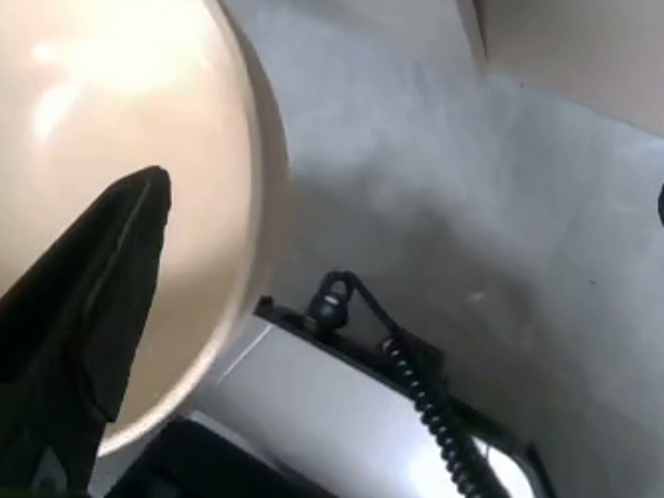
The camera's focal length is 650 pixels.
(1) From this vantage point, how far off is the point at 339,236 in inches?
Solution: Around 28.7 in
(2) depth of the point at 290,463
Report lengths in inches.
Solution: Around 19.2 in
(3) Give me the range from the camera to the point at 373,114. Report lengths in inches.
Solution: Around 28.3 in
(4) what is distance between the point at 475,319 and the point at 373,114
Report lengths in inches.
Solution: Around 9.9 in
(5) Tell me the distance from the camera to the point at 286,84. Report lengths in inches.
Solution: Around 29.7 in
(6) From the camera's point of view, is the point at 144,485 more than 10 in away?
Solution: Yes
(7) What distance separates the point at 339,236 from the point at 290,463 in inches?
Solution: Around 11.7 in
